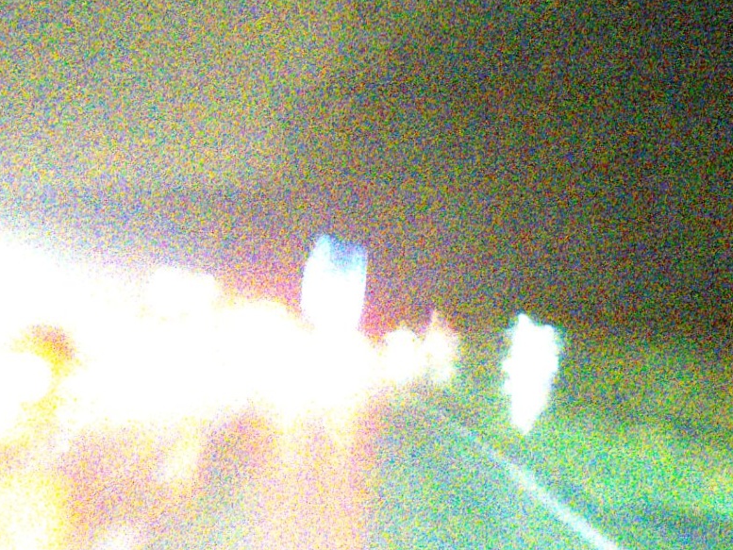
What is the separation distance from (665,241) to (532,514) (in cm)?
1532

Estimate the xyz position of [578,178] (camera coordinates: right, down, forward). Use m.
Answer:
(5.16, -2.22, 37.03)

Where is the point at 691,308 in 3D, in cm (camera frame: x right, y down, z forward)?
(508, 49, 2368)

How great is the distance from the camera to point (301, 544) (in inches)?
411

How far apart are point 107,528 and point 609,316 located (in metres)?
19.1

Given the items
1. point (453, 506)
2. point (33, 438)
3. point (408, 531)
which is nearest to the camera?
point (408, 531)

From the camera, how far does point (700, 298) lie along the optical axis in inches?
964

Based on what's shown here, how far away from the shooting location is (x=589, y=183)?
1454 inches

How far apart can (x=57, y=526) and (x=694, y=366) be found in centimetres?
1384

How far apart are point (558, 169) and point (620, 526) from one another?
91.3 ft

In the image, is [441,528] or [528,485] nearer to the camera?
[441,528]

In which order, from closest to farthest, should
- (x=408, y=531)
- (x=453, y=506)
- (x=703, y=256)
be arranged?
(x=408, y=531), (x=453, y=506), (x=703, y=256)

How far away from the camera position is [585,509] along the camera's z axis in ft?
40.6

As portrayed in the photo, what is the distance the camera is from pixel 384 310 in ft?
231

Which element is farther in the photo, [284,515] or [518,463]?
[518,463]

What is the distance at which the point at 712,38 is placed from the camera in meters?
36.5

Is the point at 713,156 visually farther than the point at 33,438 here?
Yes

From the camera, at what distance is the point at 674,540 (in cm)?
1124

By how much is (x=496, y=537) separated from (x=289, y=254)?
2339 inches

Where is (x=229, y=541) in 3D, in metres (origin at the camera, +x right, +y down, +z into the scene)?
(-0.93, 1.72, 10.35)

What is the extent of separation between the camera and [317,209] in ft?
231

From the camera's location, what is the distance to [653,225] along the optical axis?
1077 inches

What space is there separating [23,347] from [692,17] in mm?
25184
